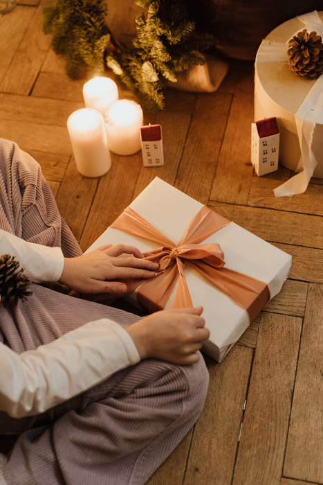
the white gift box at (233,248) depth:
1.27 m.
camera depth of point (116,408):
1.12 m.
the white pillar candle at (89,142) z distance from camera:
1.40 m.
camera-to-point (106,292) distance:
1.24 m.
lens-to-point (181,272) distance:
1.24 m.
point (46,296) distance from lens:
1.19 m.
